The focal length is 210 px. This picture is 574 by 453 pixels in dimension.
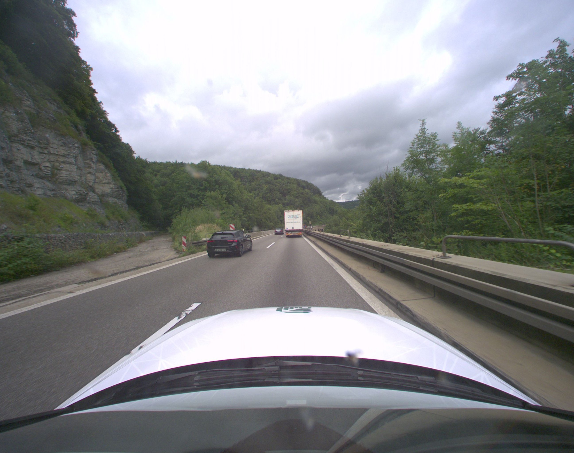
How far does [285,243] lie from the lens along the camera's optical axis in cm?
2129

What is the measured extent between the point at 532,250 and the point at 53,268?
18724 mm

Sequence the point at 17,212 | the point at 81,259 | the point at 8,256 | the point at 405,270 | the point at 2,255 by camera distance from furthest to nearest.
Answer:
the point at 17,212, the point at 81,259, the point at 8,256, the point at 2,255, the point at 405,270

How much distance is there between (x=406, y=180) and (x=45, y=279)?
21077mm

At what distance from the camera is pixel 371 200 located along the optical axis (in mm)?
18208

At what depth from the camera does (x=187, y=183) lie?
53.8m

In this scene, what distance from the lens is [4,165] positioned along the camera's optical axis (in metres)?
18.4

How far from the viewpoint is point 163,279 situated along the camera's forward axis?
6962 mm

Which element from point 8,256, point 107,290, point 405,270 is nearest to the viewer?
point 405,270

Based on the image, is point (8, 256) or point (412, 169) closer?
point (8, 256)

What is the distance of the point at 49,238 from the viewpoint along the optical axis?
10.5 meters

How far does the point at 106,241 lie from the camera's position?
17.2 metres

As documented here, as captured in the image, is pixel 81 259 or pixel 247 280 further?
pixel 81 259

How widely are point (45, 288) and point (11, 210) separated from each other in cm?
1556

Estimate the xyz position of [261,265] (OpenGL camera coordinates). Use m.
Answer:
(-1.26, -1.68, -9.14)

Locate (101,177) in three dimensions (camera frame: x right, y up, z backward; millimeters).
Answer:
(-40504, 10146, -45807)

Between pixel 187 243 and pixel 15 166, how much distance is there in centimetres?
2193

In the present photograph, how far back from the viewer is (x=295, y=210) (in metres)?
29.4

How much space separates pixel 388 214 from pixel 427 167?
5.59m

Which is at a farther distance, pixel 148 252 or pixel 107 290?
pixel 148 252

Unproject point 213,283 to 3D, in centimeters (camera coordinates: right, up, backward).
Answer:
(-226, -167, -626)

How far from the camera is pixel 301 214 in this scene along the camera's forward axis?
29.6m

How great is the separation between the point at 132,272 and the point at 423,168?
1414 cm
